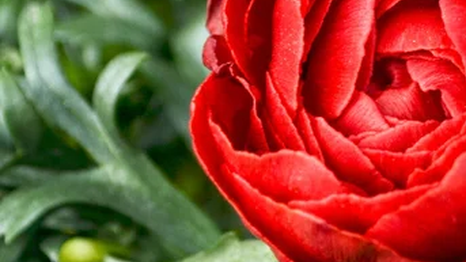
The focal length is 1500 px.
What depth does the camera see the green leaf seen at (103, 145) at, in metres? about 0.224 metres
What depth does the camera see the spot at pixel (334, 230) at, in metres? about 0.169 metres
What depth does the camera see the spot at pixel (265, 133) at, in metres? about 0.179 metres
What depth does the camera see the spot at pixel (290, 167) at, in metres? about 0.173 metres
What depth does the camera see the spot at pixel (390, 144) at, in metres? about 0.178 metres
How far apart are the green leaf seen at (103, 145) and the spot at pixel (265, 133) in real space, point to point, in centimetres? about 5.4 centimetres
